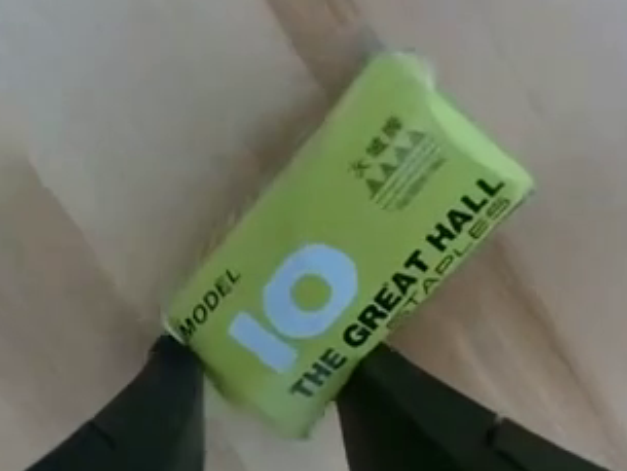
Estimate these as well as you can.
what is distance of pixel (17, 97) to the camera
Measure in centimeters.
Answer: approximately 9.3 centimeters
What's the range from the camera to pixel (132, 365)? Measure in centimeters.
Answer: approximately 10.5 centimeters
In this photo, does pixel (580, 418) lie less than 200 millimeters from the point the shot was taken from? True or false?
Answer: true
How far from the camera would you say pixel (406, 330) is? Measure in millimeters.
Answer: approximately 109 millimeters
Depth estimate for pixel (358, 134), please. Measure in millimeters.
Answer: approximately 86 millimeters
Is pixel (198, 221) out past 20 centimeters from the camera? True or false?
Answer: false
